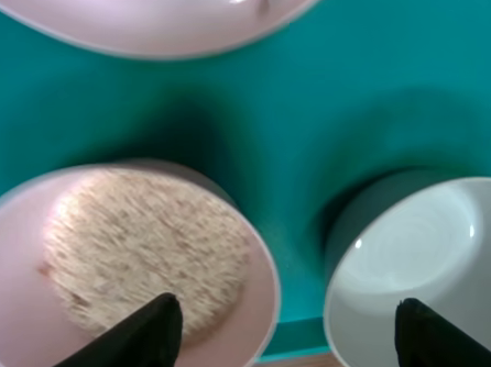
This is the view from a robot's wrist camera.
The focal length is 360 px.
Q1. If the white cup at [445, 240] were pushed to the right in the image, would it end up nearer the photo's centre?
[A] no [B] yes
A1. A

Q2. If you ran np.fliplr on the photo, which side would the white cup appear on, left or right?
[A] left [B] right
A2. A

